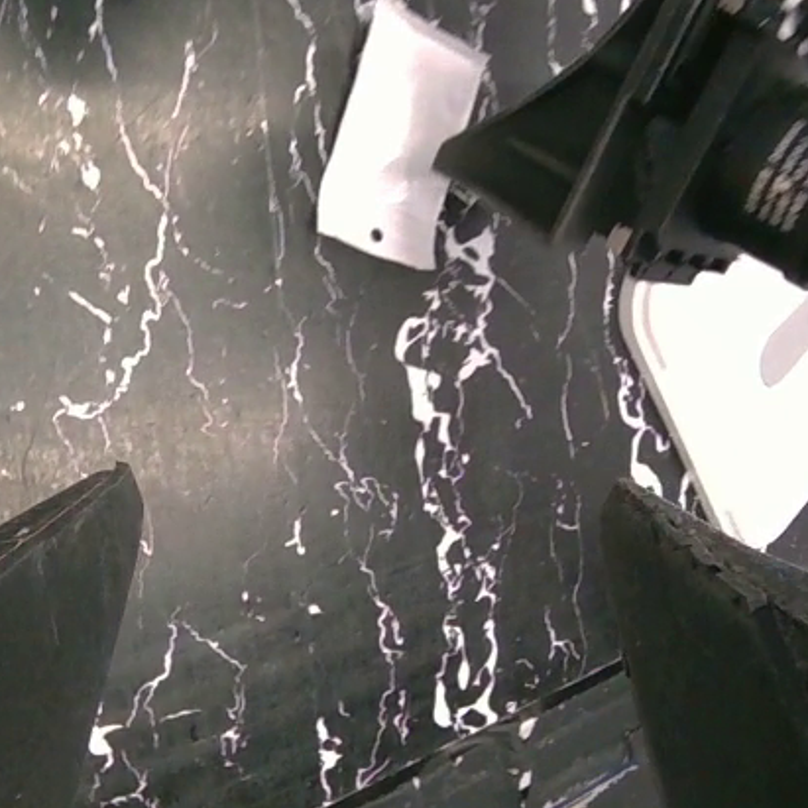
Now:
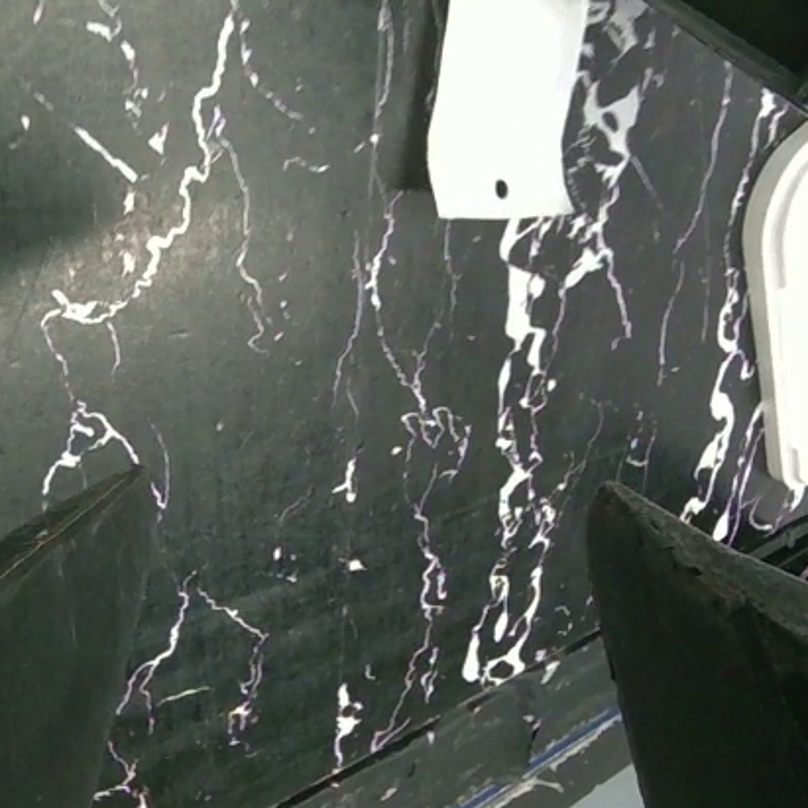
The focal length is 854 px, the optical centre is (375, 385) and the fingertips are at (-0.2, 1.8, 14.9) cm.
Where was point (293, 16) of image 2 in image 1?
[208, 209]
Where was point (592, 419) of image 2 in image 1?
[512, 488]
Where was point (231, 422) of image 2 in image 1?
[195, 488]
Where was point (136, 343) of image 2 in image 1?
[119, 430]
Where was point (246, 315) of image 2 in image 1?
[198, 409]
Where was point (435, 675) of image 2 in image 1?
[407, 717]
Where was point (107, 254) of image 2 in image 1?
[95, 371]
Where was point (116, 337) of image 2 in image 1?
[105, 427]
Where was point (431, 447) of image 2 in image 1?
[365, 510]
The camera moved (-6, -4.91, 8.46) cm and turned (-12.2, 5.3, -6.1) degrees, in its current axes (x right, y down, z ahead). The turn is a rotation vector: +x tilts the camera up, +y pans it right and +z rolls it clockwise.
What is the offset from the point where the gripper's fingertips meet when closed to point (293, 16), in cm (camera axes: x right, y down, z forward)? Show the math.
Same point in image 1: (208, 209)
Lens distortion: small
Without the rotation = (208, 209) rotated by (12.2, -5.3, 6.1) degrees = (140, -22)
Parallax in x = 140 - 293 = -153 px
Pixels from centre = 140 - 375 = -235 px
Depth = (focal length · move right - pixels from centre · move ahead) / parallax = (854 · (-6) - (-235) · 8.46) / (-153) = (-5124 - (-1988.1)) / (-153) = -3135.9 / (-153) = 20.5 cm
Right of the camera = (x - centre x) · depth / focal length = (293 - 375) · 20.5 / 854 = -2.0 cm
Down from the camera = (y - centre y) · depth / focal length = (16 - 385) · 20.5 / 854 = -8.9 cm
Offset = (right, down, depth) - fingertips = (-2.0, -8.9, 20.5) - (-0.2, 1.8, 14.9) = (-1.8, -10.7, 5.6) cm
Would closing now pinch that exact spot? no
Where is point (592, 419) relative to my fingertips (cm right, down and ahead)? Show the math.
Same point in image 1: (512, 488)
Lens distortion: small
Without the rotation = (512, 488) rotated by (12.2, -5.3, 6.1) degrees = (429, 315)
Parallax in x = 429 - 592 = -163 px
Pixels from centre = 429 - 375 = 54 px
Depth = (focal length · move right - pixels from centre · move ahead) / parallax = (854 · (-6) - 54 · 8.46) / (-163) = (-5124 - 456.84) / (-163) = -5580.84 / (-163) = 34.2 cm
Right of the camera = (x - centre x) · depth / focal length = (592 - 375) · 34.2 / 854 = 8.7 cm
Down from the camera = (y - centre y) · depth / focal length = (419 - 385) · 34.2 / 854 = 1.4 cm
Offset = (right, down, depth) - fingertips = (8.7, 1.4, 34.2) - (-0.2, 1.8, 14.9) = (8.9, -0.4, 19.3) cm
Would closing now pinch that exact spot? no
